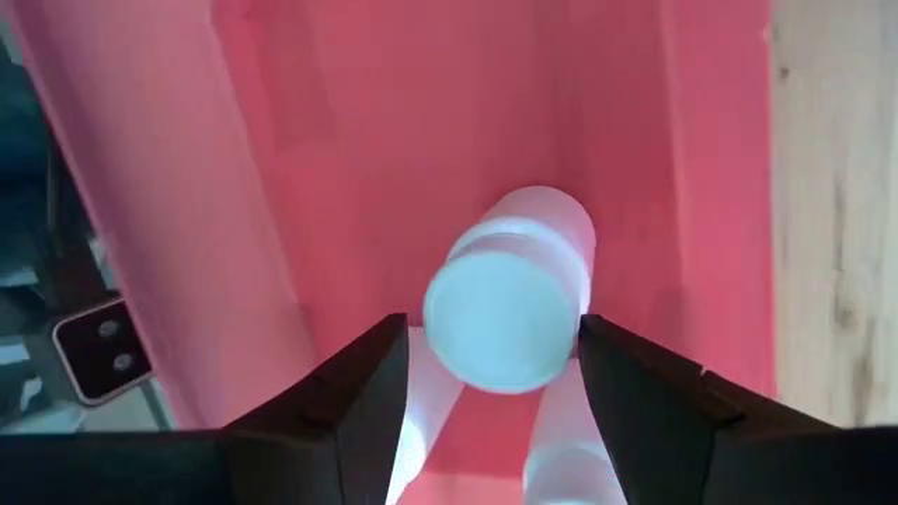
Q1. What's the straight-line gap from fingertip to the white bottle at (508,298), in mm? Tell me briefly.
A1. 11 mm.

